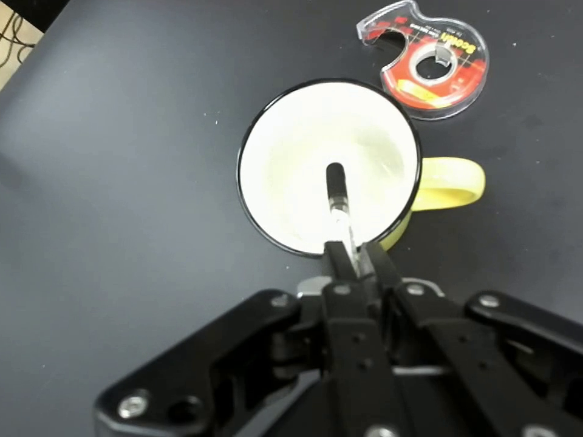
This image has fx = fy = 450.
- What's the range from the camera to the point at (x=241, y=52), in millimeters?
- Somewhere near 356 mm.
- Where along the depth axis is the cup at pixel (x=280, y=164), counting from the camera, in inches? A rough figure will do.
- 8 in.
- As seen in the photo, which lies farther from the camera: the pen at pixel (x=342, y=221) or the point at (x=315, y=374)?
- I'd go with the point at (x=315, y=374).
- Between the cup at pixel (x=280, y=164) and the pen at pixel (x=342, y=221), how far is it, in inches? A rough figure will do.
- Around 2 in, point to point.
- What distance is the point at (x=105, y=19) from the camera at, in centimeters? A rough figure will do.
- Somewhere near 40 cm.
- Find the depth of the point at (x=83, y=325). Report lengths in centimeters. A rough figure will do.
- Roughly 35 cm.
